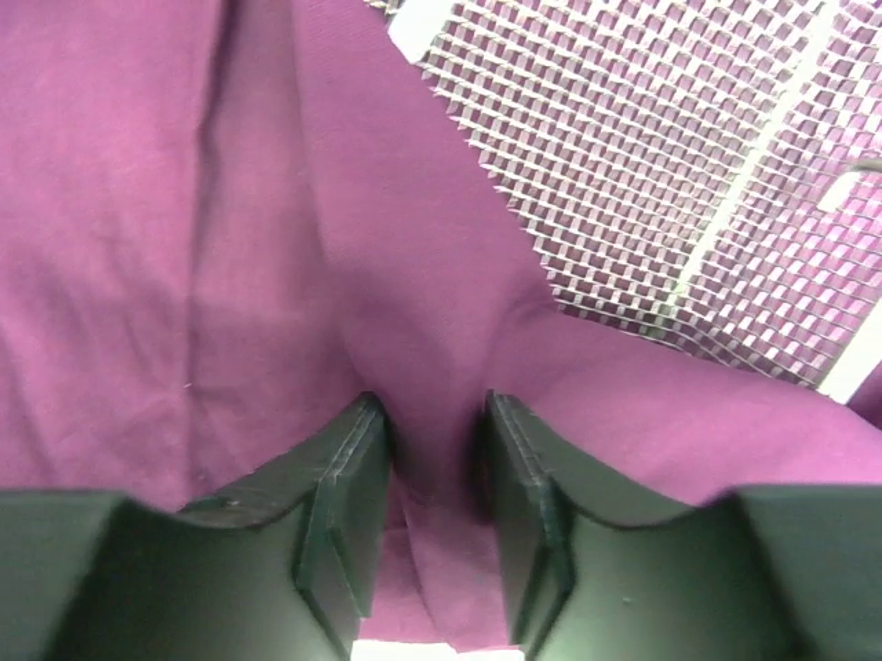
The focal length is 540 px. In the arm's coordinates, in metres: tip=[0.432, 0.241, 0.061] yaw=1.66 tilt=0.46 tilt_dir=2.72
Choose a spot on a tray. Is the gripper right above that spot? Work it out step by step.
Tray: at (662, 165)
Going straight down, the gripper lands at: (427, 396)
Offset right in the picture ~ 0.095 m
Offset up in the picture ~ 0.051 m
Picture right, in the arm's axes = (cos(yaw), sin(yaw)) = (cos(1.66), sin(1.66)) = (-0.089, 0.996)
Picture up, in the arm's axes = (-sin(yaw), cos(yaw)) = (-0.996, -0.089)
Move = offset right * picture right + offset up * picture up = 0.095 * (-0.089, 0.996) + 0.051 * (-0.996, -0.089) = (-0.059, 0.090) m
New position = tip + move = (0.432, 0.241) + (-0.059, 0.090) = (0.373, 0.331) m
Distance to move = sqrt((-0.059)**2 + 0.090**2) = 0.108 m
Lined up (within 0.02 m)? 0.108 >= 0.02, so no
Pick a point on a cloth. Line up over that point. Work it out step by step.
Cloth: at (434, 455)
Going straight down, the gripper lands at: (427, 396)
Offset right in the picture ~ -0.002 m
Offset up in the picture ~ -0.007 m
Picture right, in the arm's axes = (cos(yaw), sin(yaw)) = (cos(1.66), sin(1.66)) = (-0.089, 0.996)
Picture up, in the arm's axes = (-sin(yaw), cos(yaw)) = (-0.996, -0.089)
Move = offset right * picture right + offset up * picture up = -0.002 * (-0.089, 0.996) + (-0.007) * (-0.996, -0.089) = (0.007, -0.001) m
New position = tip + move = (0.432, 0.241) + (0.007, -0.001) = (0.439, 0.240) m
Distance to move = sqrt(0.007**2 + (-0.001)**2) = 0.007 m
Lined up to begin with (within 0.02 m)? 0.007 < 0.02, so yes
